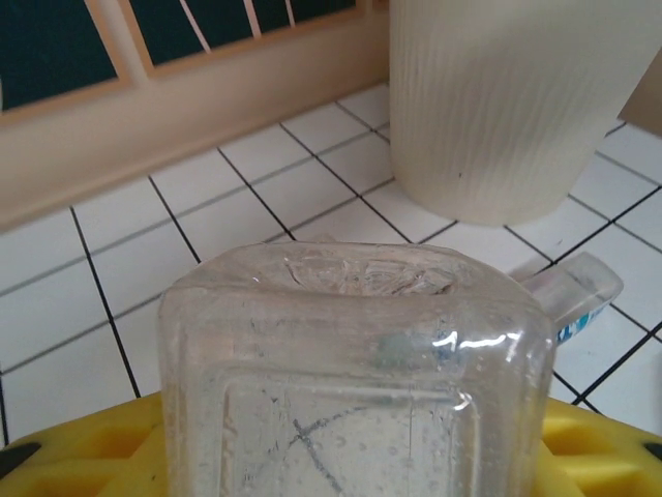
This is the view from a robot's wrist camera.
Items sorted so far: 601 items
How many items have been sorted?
601 items
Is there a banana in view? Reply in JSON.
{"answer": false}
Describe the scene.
A clear plastic container is in the foreground between yellow gripper fingers. Behind it are a white surface with a black grid, another clear plastic item lying down, and a cream ribbed container. A beige edge with dark panels runs along the upper left.
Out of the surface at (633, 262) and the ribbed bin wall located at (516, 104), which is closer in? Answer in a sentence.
Weighing the surface at (633, 262) against the ribbed bin wall located at (516, 104) for camera distance, the nearer is the ribbed bin wall located at (516, 104).
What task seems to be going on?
A gripper seems to be picking up or moving a clear plastic bottle, perhaps to put it in a bin.
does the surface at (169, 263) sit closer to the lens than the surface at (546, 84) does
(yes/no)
No
